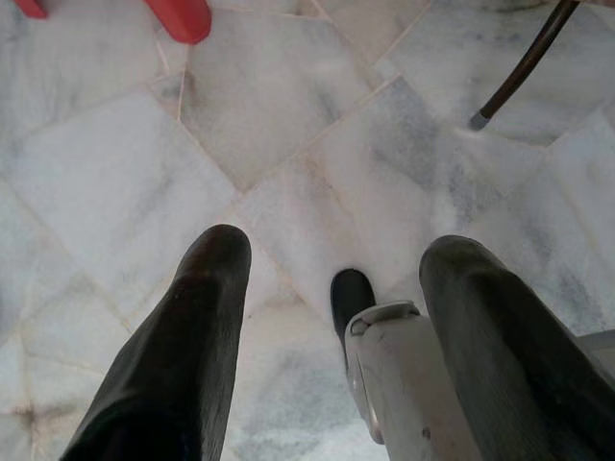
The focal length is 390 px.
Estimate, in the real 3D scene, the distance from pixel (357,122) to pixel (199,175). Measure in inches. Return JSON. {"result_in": 11.0}
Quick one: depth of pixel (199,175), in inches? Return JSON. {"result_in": 25.9}
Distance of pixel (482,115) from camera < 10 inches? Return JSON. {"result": false}
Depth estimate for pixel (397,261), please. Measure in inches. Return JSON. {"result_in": 25.0}
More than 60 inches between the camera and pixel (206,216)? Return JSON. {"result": false}
